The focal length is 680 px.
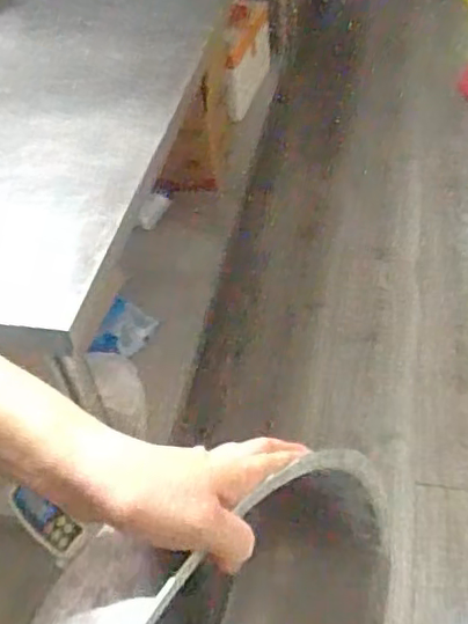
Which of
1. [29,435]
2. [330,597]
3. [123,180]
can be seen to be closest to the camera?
[29,435]

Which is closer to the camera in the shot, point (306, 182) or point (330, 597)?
point (330, 597)

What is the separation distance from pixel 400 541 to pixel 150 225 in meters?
0.820

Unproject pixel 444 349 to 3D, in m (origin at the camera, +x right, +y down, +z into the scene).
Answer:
(0.420, 0.073, 1.356)

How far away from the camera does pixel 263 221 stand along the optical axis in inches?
60.08

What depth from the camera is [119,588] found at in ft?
1.220

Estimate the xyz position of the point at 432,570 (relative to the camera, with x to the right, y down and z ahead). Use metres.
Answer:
(0.324, 0.417, 1.137)

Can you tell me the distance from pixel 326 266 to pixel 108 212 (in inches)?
32.32

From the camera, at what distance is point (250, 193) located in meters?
1.572

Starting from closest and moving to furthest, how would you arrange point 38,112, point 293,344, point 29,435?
point 29,435 → point 38,112 → point 293,344

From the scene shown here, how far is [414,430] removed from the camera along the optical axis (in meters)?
1.291

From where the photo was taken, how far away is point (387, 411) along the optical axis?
1.328m

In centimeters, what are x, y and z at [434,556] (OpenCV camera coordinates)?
(33.0, 39.7, 114.2)

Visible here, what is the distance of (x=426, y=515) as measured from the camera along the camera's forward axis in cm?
118.7

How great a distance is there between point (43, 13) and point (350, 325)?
83.3 cm

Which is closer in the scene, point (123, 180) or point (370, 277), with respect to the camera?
point (123, 180)

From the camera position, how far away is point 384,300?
1.437 meters

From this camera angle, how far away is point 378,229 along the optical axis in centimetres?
149.7

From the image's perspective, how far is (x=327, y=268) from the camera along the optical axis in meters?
1.477

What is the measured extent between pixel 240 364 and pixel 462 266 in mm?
536

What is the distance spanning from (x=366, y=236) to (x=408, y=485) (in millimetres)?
541

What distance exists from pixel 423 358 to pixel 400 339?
0.196 feet
